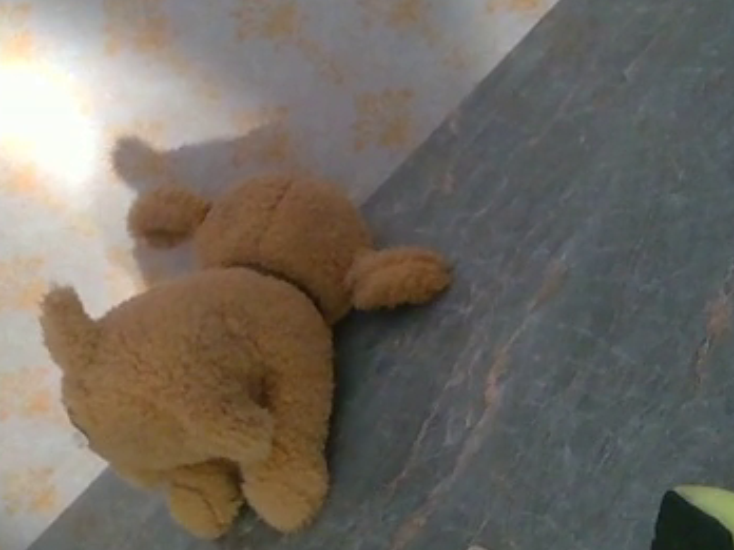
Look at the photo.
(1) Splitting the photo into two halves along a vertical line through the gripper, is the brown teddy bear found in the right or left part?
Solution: Left.
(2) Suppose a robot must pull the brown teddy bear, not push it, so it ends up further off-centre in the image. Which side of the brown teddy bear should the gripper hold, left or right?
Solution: Left.
